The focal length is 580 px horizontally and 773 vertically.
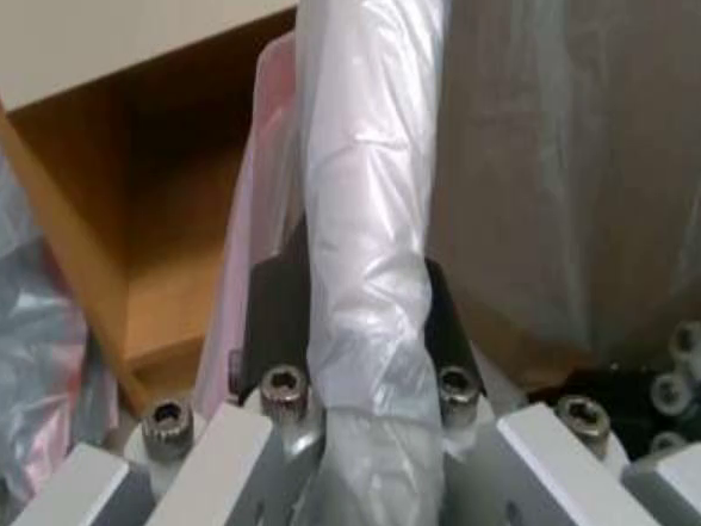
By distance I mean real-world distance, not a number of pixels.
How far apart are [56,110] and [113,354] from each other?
0.16 m

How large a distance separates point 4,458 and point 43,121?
0.603ft

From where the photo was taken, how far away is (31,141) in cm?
38.2

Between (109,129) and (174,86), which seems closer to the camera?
(109,129)

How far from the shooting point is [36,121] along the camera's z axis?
1.299ft

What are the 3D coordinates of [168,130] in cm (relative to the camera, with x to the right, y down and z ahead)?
(-21.5, -11.7, 66.4)

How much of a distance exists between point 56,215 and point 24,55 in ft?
0.33

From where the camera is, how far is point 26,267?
452mm

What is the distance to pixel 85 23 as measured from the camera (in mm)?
334

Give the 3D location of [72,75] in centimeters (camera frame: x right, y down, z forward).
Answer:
(-17.7, -8.9, 35.0)

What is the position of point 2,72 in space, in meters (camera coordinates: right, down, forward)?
(-0.216, -0.089, 0.336)

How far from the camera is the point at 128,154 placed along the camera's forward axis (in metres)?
0.61

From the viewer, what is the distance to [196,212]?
57.9 centimetres

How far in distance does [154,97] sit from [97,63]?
13.52 inches

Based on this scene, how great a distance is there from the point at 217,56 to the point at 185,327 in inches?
11.27

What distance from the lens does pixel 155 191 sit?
1.989 ft

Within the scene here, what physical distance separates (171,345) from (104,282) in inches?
2.76

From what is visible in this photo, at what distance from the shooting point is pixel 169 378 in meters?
0.52

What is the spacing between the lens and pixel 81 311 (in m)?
0.44
